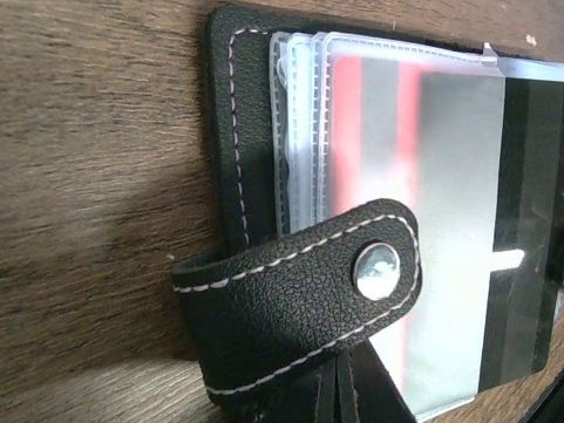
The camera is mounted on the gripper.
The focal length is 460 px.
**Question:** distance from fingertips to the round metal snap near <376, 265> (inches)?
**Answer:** 1.2

